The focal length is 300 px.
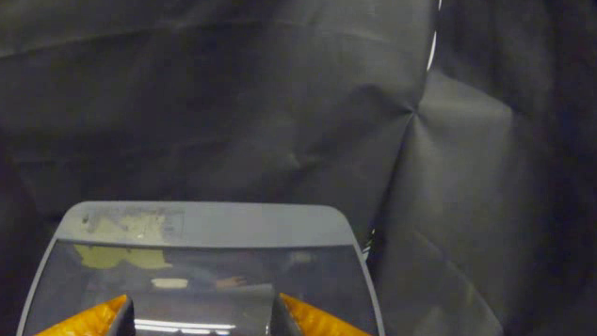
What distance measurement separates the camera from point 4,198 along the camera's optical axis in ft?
0.73

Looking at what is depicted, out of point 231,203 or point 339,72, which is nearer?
point 231,203

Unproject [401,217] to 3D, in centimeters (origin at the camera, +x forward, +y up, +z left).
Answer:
(66.5, -12.4, -24.4)

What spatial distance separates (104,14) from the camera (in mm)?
411

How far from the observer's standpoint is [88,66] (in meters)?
0.47

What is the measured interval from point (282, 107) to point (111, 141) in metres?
0.41

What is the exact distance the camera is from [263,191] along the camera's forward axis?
2.628 feet

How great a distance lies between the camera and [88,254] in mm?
241

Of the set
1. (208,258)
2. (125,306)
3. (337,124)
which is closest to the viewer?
(125,306)

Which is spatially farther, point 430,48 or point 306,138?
point 306,138

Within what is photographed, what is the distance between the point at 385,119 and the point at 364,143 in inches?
3.22

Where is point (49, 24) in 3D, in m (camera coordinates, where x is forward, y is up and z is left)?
(0.365, 0.335, 0.437)

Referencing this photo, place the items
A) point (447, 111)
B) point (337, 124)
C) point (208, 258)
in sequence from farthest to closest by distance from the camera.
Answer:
point (337, 124) > point (447, 111) > point (208, 258)

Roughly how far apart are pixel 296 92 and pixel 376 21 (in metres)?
0.26

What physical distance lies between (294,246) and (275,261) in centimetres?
2.5

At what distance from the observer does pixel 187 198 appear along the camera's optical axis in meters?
0.79

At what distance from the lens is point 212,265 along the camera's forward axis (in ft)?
0.88

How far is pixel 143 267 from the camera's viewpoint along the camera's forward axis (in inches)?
9.90

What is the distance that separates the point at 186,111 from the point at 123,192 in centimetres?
32.5

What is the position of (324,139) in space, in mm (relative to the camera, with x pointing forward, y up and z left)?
(698, 74, -62)

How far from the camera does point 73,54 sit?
432 millimetres

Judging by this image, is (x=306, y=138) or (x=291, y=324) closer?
(x=291, y=324)

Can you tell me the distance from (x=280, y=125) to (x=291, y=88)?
10.8cm
